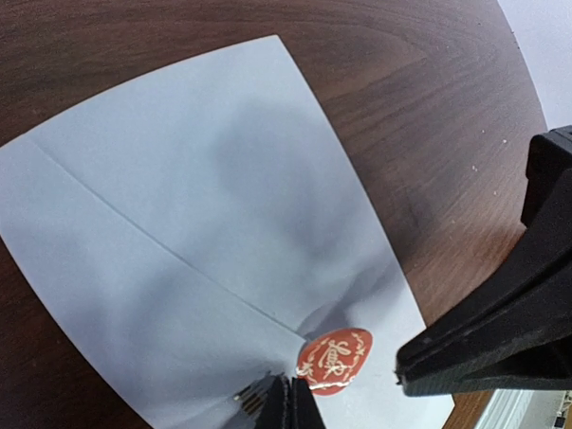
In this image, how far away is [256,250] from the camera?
9.7 cm

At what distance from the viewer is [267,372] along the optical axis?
0.303 ft

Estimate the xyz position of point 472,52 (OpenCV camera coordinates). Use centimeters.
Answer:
(17.7, -15.6, 24.3)

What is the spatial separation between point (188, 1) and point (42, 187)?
79 millimetres

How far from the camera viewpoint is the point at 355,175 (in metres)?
0.125

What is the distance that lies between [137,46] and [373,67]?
0.361 ft

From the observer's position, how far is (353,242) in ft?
0.392

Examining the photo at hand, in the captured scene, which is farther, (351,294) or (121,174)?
(351,294)

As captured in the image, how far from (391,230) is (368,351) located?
0.053 meters

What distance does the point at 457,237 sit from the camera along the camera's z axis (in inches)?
6.68

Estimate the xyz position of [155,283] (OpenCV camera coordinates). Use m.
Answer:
(-0.035, 0.018, 0.079)

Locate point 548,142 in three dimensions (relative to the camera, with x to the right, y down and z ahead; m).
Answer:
(0.089, -0.025, 0.081)

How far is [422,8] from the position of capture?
7.66 inches

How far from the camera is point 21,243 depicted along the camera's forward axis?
0.198 feet

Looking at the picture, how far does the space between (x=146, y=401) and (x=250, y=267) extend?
5.0 cm

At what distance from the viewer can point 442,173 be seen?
6.58 inches

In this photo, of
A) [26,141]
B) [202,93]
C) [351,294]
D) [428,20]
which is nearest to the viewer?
[26,141]

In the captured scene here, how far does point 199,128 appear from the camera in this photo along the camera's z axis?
0.299 ft

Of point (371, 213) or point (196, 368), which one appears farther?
point (371, 213)

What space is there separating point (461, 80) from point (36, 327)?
0.930ft

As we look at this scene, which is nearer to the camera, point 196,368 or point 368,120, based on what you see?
point 196,368

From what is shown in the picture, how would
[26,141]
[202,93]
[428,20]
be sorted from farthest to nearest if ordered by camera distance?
[428,20] → [202,93] → [26,141]

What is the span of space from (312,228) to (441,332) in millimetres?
56
